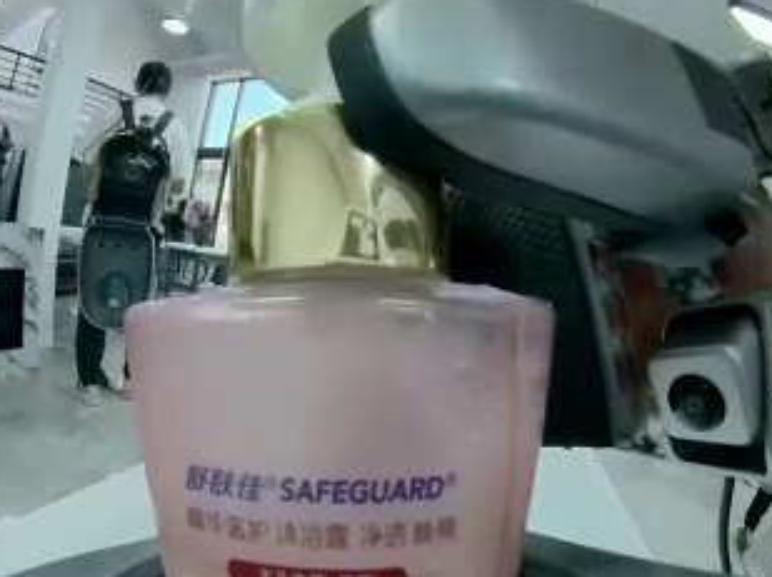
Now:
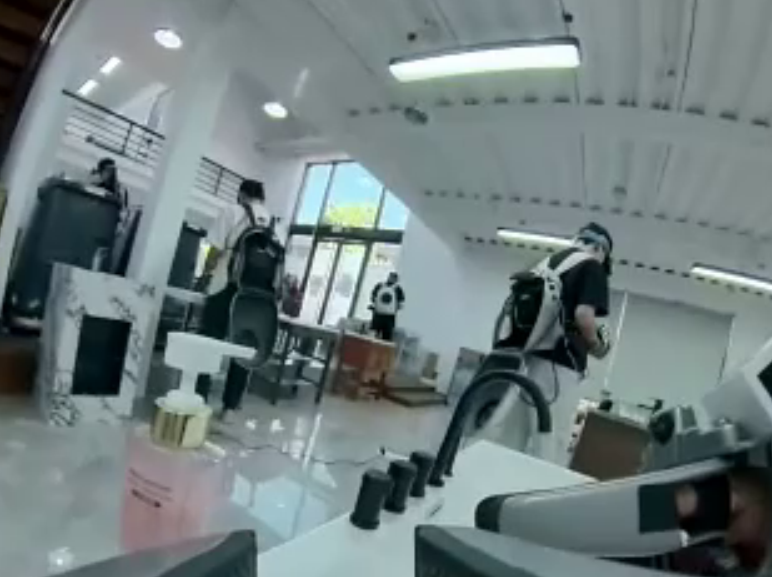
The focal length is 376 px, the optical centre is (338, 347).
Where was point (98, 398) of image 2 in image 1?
[3, 353]
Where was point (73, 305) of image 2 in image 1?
out of view
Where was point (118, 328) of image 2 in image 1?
[13, 277]
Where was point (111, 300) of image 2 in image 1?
[0, 249]
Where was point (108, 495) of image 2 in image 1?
[26, 448]
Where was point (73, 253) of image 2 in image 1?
out of view
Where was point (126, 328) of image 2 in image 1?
[20, 276]
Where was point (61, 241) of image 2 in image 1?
out of view
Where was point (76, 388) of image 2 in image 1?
out of view
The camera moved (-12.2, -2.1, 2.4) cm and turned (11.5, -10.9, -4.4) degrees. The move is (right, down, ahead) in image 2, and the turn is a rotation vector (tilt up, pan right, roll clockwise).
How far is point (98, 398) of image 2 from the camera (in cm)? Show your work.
Same point in image 1: (3, 353)
Lens distortion: too large to triangulate
Depth by eye ≈ 177.3 cm
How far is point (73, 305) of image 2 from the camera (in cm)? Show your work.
Same point in image 1: out of view, so can't triangulate
Depth by eye ≈ 155.9 cm
